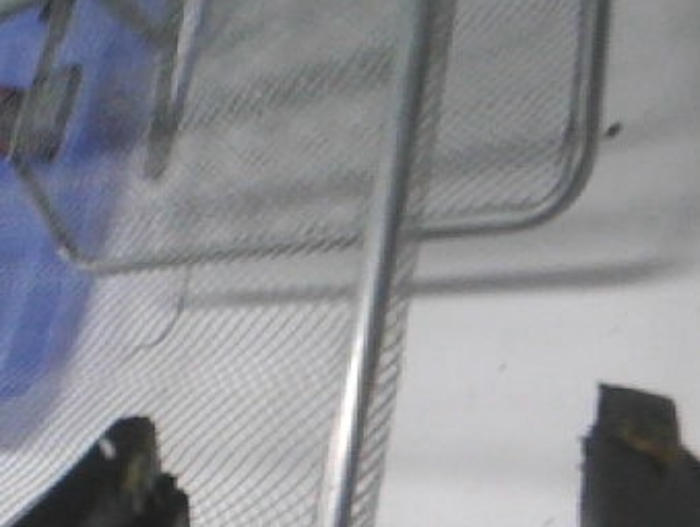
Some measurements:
<question>Compute the depth of the spot at pixel column 339, row 463 in camera coordinates. (in cm) Roughly is fine.</question>
<answer>From where the picture was taken, the spot at pixel column 339, row 463 is about 17 centimeters away.</answer>
<question>what is distance of the spot at pixel column 374, row 387 to the camera
(in cm) Roughly is fine.</question>
<answer>The spot at pixel column 374, row 387 appears at a camera distance of 18 centimeters.</answer>
<question>Can you see whether the spot at pixel column 657, row 317 or the spot at pixel column 364, row 375 is farther from the camera?</question>
<answer>Of the pair the spot at pixel column 657, row 317 and the spot at pixel column 364, row 375, the one farther out is the spot at pixel column 657, row 317.</answer>
<question>Please give distance of the spot at pixel column 374, row 387 from the spot at pixel column 657, row 317. (in cm) Roughly is fine.</question>
<answer>Taking depth into account, the spot at pixel column 374, row 387 and the spot at pixel column 657, row 317 are 11 centimeters apart.</answer>
